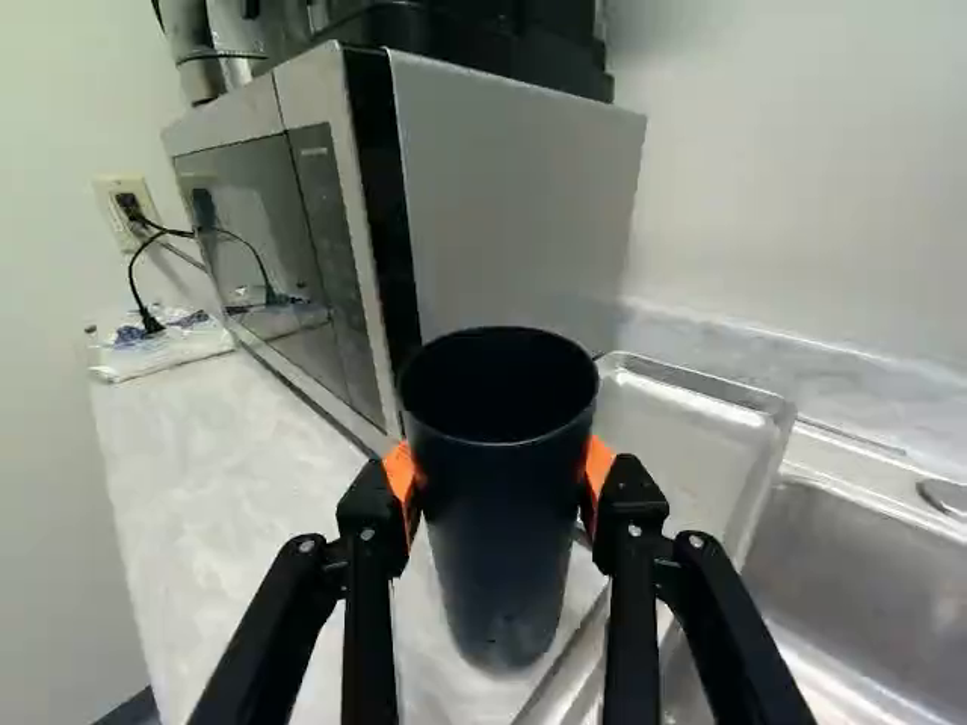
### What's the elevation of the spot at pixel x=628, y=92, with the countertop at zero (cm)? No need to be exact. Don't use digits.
Thirty-five centimetres.

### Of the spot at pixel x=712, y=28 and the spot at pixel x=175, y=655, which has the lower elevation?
The spot at pixel x=175, y=655.

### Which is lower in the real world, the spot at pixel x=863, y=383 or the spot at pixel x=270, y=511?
The spot at pixel x=270, y=511.

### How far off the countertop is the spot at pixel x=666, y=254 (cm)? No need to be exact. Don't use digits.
Fifteen centimetres.

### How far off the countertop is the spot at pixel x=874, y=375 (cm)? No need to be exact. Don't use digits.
Six centimetres.

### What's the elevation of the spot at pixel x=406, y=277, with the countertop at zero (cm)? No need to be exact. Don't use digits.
Twenty centimetres.

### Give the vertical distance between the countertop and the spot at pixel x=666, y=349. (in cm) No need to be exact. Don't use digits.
Three centimetres.

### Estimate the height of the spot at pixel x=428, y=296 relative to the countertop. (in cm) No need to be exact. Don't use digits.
Eighteen centimetres.

